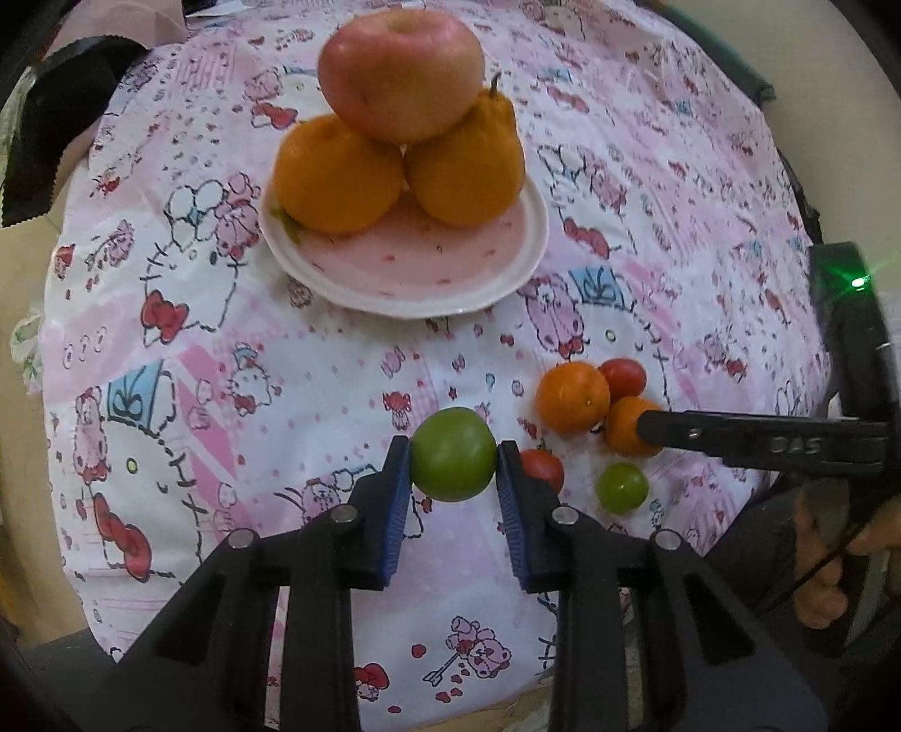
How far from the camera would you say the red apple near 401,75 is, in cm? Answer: 10.6 cm.
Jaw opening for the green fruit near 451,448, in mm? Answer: 28 mm.
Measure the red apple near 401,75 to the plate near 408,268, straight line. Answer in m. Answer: 0.126 m.
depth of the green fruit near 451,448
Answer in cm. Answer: 10.9 cm.
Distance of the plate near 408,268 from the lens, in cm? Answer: 21.7 cm.
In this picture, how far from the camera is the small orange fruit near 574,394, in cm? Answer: 18.2 cm.
